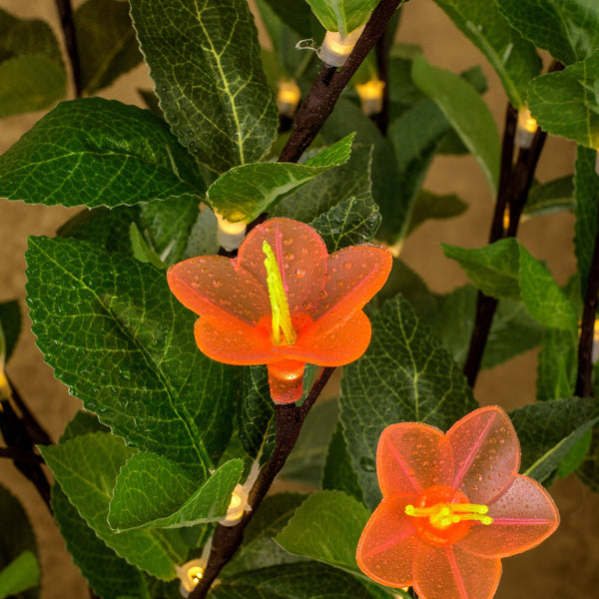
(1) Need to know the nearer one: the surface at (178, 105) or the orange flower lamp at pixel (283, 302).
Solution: The orange flower lamp at pixel (283, 302)
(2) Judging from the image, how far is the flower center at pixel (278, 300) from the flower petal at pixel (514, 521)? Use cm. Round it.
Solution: 8 cm
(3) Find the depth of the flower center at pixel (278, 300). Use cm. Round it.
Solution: 24 cm
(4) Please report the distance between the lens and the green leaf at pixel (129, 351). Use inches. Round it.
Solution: 11 in
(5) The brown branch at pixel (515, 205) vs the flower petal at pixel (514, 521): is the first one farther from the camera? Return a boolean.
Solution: True
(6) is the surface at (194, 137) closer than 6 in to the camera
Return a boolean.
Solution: False
